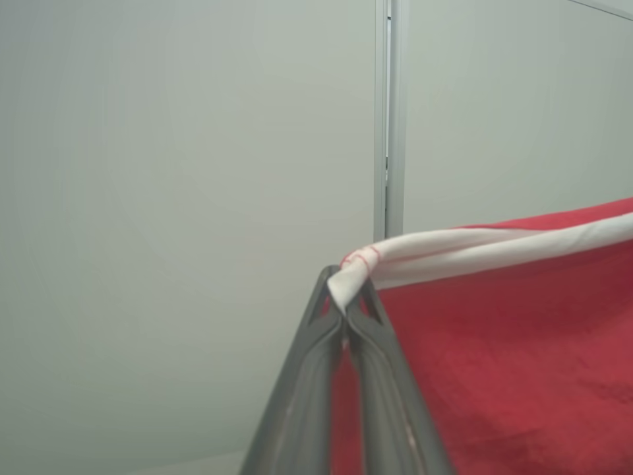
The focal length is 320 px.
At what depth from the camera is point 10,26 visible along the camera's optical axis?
1.596 ft

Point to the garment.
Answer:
[552, 369]

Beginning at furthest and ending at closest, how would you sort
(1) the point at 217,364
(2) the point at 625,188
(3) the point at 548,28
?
(2) the point at 625,188 → (3) the point at 548,28 → (1) the point at 217,364

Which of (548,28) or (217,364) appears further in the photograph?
(548,28)

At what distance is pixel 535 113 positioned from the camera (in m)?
0.745

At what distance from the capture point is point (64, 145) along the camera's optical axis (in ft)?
1.735

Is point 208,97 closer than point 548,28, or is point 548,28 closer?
point 208,97

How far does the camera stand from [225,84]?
0.582m

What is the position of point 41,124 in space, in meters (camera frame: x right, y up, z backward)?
(-0.423, 0.174, -0.516)

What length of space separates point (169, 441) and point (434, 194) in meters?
0.728

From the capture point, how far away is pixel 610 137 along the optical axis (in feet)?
2.655

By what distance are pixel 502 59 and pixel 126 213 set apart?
85.5 cm

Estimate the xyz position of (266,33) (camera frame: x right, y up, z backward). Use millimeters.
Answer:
(-92, 370, -587)

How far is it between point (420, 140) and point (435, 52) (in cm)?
19.3

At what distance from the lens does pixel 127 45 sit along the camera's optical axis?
1.749 ft

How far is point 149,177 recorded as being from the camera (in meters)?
0.568

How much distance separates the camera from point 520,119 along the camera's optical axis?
2.424 ft

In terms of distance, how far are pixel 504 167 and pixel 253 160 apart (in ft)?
1.927
